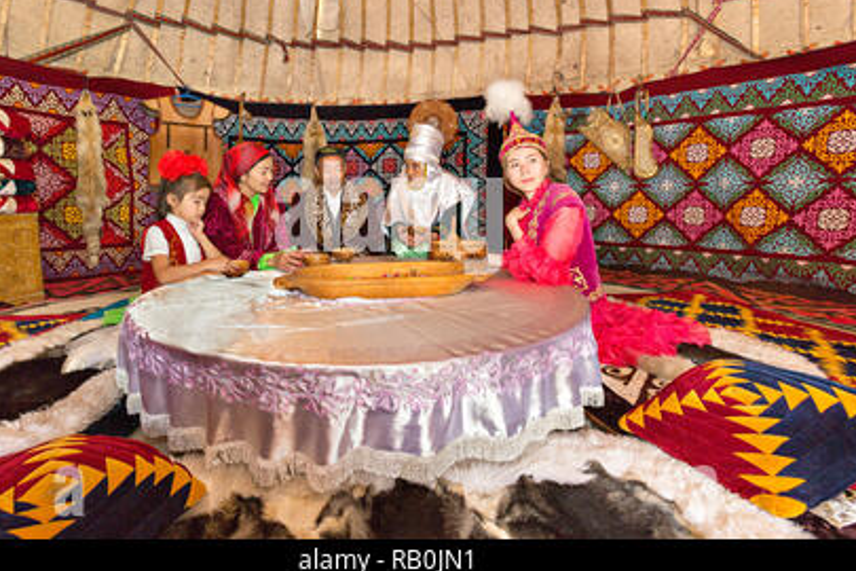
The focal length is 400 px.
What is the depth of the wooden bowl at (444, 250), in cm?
219.1
